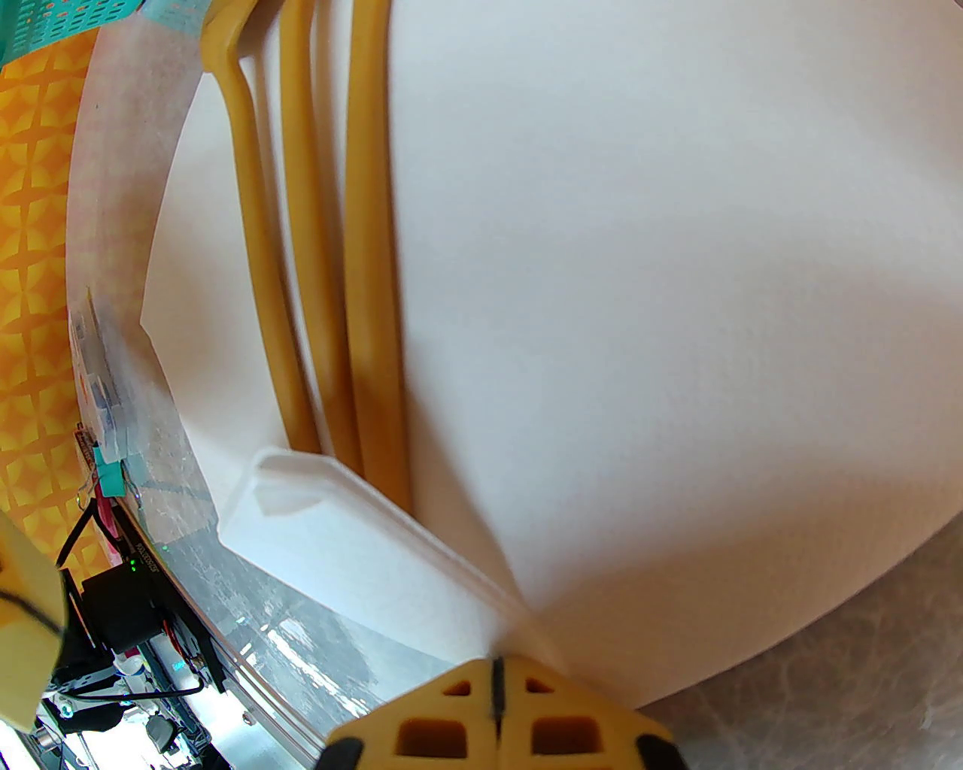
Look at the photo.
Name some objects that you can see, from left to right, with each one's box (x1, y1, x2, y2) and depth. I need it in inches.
1. yellow plastic utensil: [200, 0, 320, 453], 4.0 in
2. yellow plastic utensil: [280, 0, 363, 475], 3.6 in
3. yellow plastic utensil: [344, 0, 412, 512], 3.3 in

